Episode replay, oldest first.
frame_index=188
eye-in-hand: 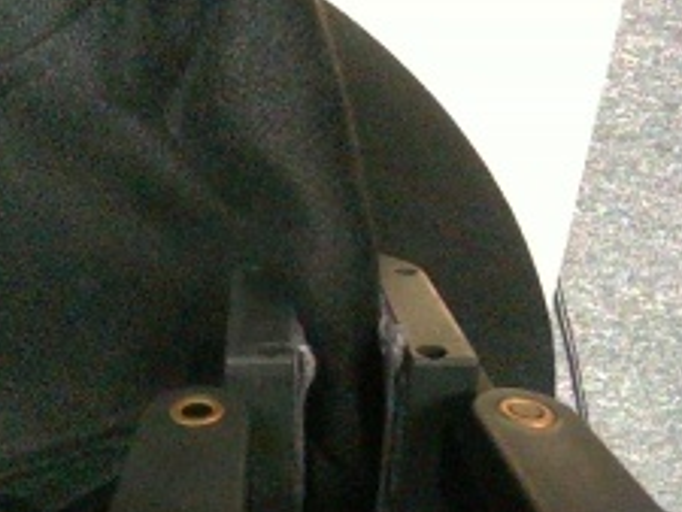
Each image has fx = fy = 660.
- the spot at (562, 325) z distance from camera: 926 millimeters.
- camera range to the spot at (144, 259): 146 millimeters.
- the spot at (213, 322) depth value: 145 millimeters.
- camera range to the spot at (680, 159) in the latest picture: 949 millimeters.
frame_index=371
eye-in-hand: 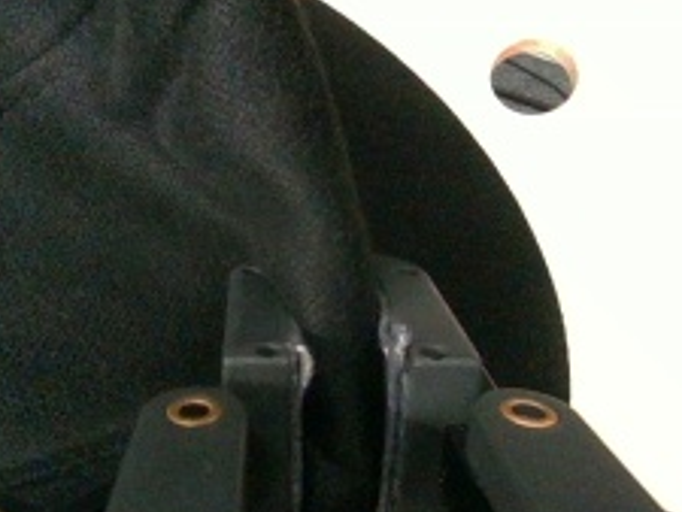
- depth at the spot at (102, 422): 138 millimeters.
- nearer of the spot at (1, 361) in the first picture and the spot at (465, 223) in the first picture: The spot at (1, 361) in the first picture.
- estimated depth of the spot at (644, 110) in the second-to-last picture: 934 millimeters.
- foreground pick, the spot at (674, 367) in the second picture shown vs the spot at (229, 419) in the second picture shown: The spot at (229, 419) in the second picture shown.
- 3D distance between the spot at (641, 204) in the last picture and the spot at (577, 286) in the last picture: 58 millimeters.
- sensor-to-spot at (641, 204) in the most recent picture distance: 393 millimeters.
